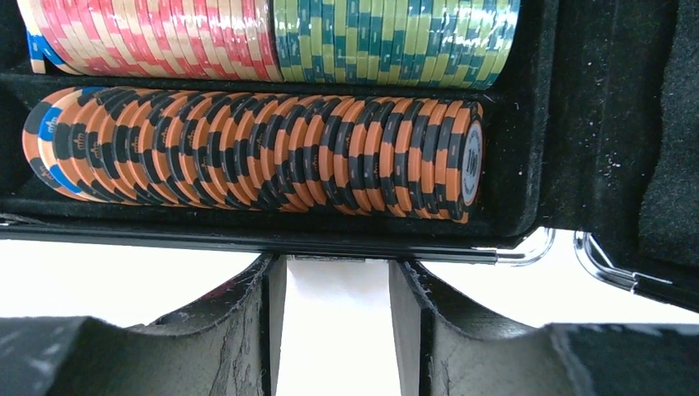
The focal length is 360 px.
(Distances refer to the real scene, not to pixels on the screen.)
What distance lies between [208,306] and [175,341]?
44 millimetres

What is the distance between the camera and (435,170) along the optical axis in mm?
106

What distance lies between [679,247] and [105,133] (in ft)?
0.555

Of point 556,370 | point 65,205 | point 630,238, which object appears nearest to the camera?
point 556,370

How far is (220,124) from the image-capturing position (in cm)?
10.9

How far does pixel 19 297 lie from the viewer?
0.160 m

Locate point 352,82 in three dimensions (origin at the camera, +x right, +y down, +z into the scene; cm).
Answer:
(0.1, -3.7, 11.2)

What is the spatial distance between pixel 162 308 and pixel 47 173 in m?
0.073

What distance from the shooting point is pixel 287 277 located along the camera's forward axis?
11.1cm

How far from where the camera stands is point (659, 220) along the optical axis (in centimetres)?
9.9

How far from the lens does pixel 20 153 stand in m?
0.122

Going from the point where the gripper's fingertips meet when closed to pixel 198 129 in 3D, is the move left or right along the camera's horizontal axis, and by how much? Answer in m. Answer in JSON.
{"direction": "left", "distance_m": 0.042}

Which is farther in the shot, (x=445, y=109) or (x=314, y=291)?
(x=314, y=291)

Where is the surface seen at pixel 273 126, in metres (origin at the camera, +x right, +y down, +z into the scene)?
(-0.023, -0.022, 0.109)

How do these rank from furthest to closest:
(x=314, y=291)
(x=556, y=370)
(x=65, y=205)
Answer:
(x=314, y=291)
(x=65, y=205)
(x=556, y=370)

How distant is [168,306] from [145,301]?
0.035 feet

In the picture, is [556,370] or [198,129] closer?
[556,370]

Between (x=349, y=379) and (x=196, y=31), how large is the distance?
5.85 inches

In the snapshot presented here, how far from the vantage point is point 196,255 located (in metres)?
0.155

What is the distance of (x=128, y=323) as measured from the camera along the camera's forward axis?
160 mm

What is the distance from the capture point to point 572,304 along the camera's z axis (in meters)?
0.153

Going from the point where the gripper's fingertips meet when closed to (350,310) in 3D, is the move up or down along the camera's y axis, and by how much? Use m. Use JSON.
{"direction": "down", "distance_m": 0.028}

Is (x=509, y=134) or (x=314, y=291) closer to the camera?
(x=509, y=134)

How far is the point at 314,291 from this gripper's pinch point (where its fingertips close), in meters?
0.023

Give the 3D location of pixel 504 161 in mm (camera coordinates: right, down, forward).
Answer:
(50, -13, 114)

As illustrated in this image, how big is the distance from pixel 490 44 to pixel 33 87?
0.149 metres

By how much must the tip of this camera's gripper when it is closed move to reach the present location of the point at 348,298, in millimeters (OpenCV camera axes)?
(3, 22, 6)
